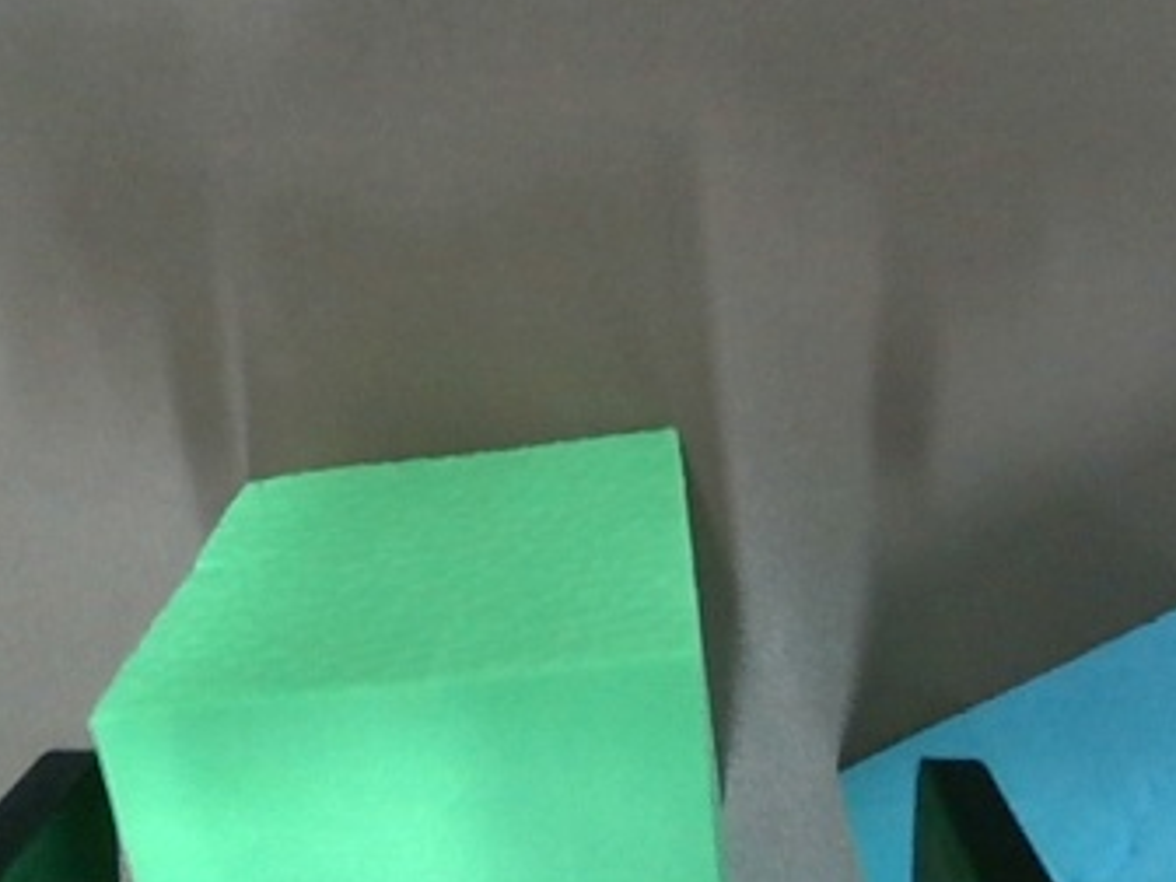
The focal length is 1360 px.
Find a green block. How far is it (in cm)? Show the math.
Pixel: (404, 736)
Endpoints: (126, 850), (714, 787)
Apparent size = √((714 − 126)² + (850 − 787)²) = 591 px
True size ≈ 5.9 cm
Distance from the camera = focal length × true size ÷ apparent size = 1360 × 5.9 ÷ 591 = 13.6 cm
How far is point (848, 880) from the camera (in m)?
0.204
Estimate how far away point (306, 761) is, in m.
0.131
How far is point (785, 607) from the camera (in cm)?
19.1
